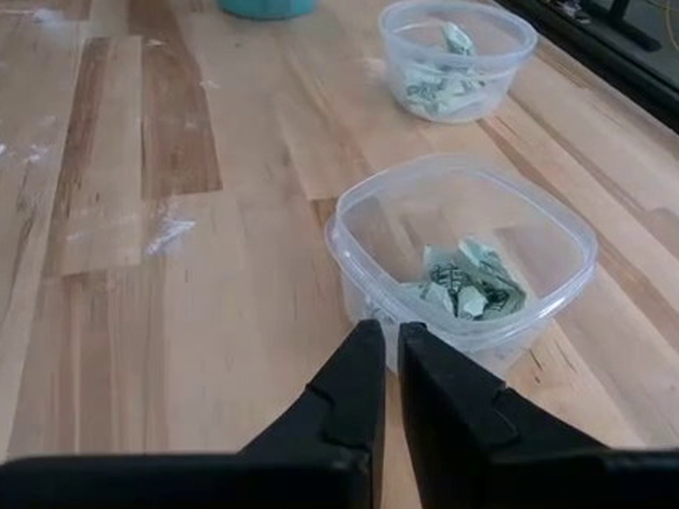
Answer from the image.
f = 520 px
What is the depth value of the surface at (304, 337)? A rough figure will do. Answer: About 22 centimeters.
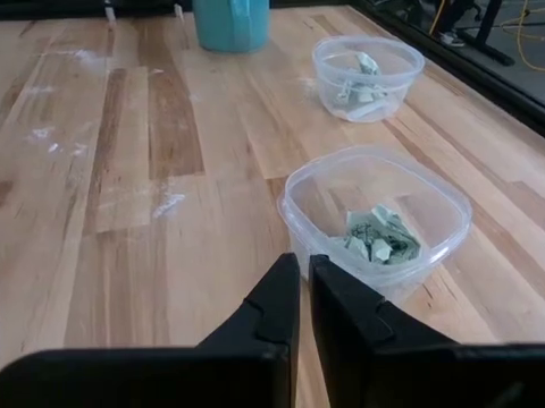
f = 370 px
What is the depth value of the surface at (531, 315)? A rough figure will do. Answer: About 21 centimeters.
